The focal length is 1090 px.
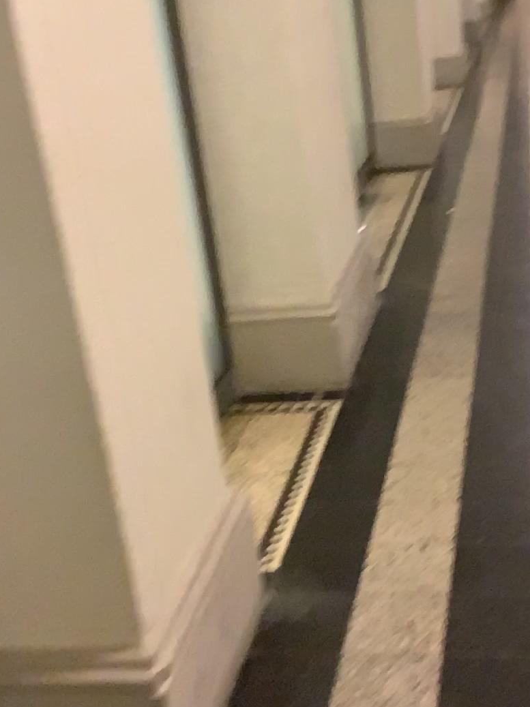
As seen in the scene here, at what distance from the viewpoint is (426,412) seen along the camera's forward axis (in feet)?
10.8

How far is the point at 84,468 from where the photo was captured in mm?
1717

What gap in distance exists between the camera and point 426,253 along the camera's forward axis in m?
4.83

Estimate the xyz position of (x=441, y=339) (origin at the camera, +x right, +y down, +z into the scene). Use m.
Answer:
(0.63, -0.05, 3.84)

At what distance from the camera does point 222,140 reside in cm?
325

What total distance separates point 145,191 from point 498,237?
3166mm

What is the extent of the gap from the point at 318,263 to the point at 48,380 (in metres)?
2.07

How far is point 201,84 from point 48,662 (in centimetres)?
190

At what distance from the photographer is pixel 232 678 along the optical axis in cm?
221

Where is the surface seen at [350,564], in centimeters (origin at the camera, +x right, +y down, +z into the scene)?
(20, 49, 254)

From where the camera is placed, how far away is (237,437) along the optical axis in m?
3.26

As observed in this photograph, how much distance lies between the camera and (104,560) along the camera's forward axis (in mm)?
1764

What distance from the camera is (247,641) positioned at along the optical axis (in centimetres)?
231

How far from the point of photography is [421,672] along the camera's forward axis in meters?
2.14

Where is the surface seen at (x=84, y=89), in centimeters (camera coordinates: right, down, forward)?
(-29, -43, 178)
